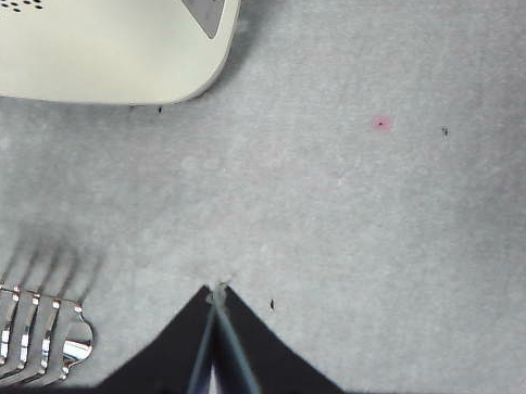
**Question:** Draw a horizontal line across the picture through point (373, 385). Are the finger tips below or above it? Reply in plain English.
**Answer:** The finger tips appear above point (373, 385) in the picture.

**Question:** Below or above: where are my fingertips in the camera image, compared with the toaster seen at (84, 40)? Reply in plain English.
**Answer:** The fingertips appear below the toaster seen at (84, 40) in the camera image.

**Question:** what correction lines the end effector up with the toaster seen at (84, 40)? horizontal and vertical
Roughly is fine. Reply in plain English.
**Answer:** Getting the TCP in line with the toaster seen at (84, 40) takes 72 mm left and 58 mm up.

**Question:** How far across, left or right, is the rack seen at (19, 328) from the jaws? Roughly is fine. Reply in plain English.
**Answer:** The lateral move that lines the hand up with the rack seen at (19, 328) is 152 mm left.

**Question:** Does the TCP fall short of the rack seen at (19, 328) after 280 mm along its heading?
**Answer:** nope

